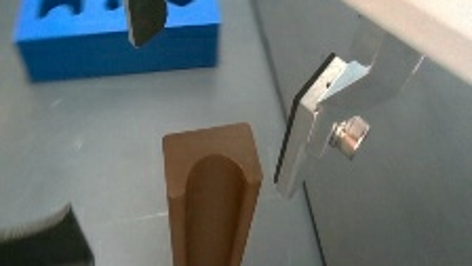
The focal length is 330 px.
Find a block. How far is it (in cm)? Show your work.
Position in the image: (211, 176)
Endpoints: (169, 221), (251, 214)
Apparent size = √((251 − 169)² + (221 − 214)²) = 82 px
Real size ≈ 4.5 cm
Distance = focal length × real size / apparent size = 330 × 4.5 / 82 = 18.1 cm
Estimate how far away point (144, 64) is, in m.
0.394
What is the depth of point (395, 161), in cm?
26.8
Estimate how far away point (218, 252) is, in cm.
24.5
